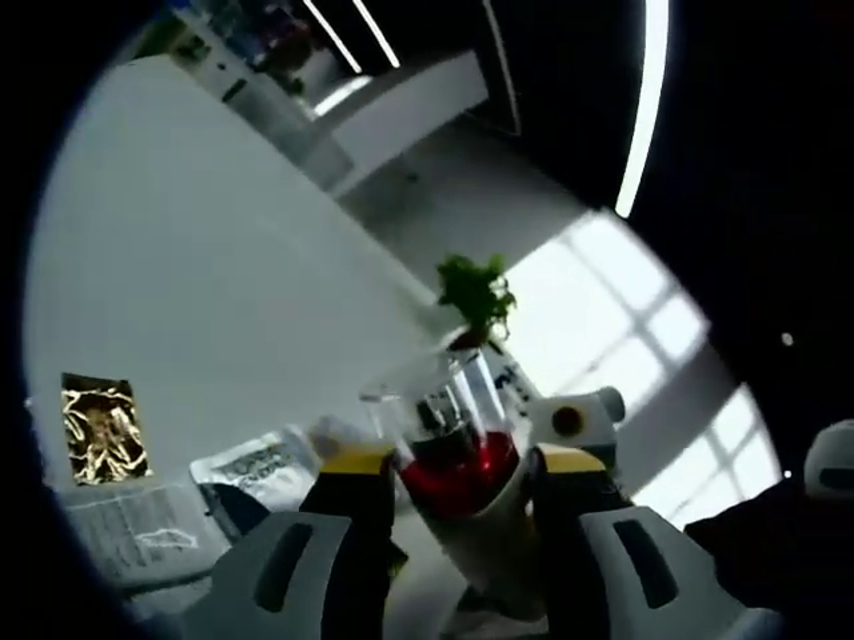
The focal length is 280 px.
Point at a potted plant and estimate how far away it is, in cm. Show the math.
Location: (473, 287)
Opposite edges: (469, 259), (485, 340)
Apparent size = √((485 − 469)² + (340 − 259)²) = 83 px
Real size ≈ 32.3 cm
Depth = focal length × real size / apparent size = 280 × 32.3 / 83 = 109.0 cm
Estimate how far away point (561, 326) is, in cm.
228.6
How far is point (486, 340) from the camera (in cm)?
109.5
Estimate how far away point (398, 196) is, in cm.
289.2
